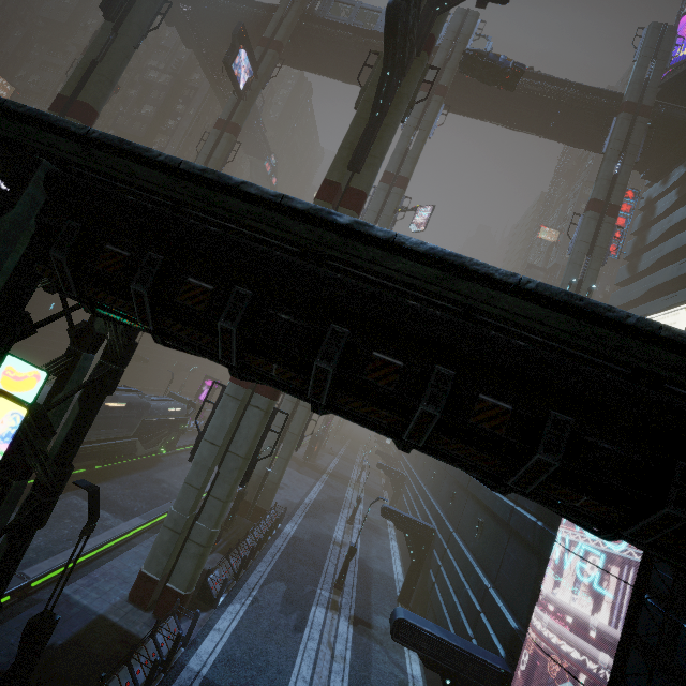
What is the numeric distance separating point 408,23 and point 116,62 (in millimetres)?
15850

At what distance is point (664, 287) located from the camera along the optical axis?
28906 mm

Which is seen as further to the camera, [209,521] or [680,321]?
[680,321]

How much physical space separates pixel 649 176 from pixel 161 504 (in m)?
50.1

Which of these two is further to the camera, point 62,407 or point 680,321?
point 680,321

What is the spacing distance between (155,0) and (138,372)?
42.8m

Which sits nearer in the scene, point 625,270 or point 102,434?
point 102,434

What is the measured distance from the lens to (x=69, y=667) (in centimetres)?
1012

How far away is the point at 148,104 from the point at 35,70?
961 inches

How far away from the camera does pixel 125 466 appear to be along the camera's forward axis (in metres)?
26.5

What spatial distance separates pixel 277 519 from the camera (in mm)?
22922

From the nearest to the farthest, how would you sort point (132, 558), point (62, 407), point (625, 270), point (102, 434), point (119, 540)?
1. point (62, 407)
2. point (132, 558)
3. point (119, 540)
4. point (102, 434)
5. point (625, 270)

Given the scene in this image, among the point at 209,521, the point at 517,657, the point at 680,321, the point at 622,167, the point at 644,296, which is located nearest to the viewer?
the point at 517,657

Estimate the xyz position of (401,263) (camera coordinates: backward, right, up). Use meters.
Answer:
(-4.00, 0.68, 0.93)

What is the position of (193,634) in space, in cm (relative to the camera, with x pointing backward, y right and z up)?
(-1300, -567, -1103)

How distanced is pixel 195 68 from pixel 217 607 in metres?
71.5

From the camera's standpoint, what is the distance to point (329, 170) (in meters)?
15.9

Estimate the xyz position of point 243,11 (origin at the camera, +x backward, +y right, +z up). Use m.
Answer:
(-34.12, -9.86, 33.01)

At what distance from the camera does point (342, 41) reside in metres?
32.7

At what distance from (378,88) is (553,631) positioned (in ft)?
67.4

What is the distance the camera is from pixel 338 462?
56656 mm

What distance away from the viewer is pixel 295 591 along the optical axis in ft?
59.7

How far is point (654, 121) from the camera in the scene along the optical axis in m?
28.5
